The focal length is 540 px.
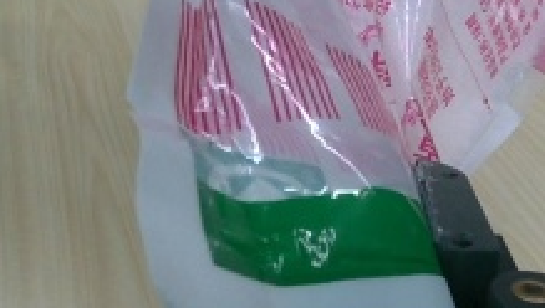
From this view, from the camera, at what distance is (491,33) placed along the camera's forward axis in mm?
136

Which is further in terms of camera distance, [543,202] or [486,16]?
[543,202]

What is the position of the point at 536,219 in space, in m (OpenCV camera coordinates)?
(0.156, 0.039, 0.299)

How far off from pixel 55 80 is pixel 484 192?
0.273 meters

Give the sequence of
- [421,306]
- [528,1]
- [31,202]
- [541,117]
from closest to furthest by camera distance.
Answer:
[421,306] < [528,1] < [31,202] < [541,117]

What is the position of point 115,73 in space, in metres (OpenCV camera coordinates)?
(-0.098, -0.052, 0.371)

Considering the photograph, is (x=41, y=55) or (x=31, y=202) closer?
(x=31, y=202)

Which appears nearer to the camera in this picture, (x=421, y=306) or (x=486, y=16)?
(x=421, y=306)

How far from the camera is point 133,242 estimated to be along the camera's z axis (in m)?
0.285

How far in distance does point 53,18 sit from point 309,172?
1.236ft

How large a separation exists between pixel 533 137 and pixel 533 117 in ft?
0.066

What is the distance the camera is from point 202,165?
0.079 meters

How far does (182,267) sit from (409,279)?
0.097 feet

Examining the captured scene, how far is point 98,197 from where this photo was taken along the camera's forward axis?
0.303 metres

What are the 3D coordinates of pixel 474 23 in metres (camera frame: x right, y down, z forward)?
(0.053, -0.035, 0.137)

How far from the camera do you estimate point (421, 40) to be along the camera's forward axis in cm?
13.7

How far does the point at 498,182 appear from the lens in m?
0.317

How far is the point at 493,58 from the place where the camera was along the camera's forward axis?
0.137m

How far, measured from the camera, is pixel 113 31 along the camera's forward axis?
40.2 centimetres

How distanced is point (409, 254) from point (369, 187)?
11mm

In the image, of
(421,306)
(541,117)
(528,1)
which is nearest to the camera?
(421,306)

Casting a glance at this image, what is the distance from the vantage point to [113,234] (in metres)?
0.288

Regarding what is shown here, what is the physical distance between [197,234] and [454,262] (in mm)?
38
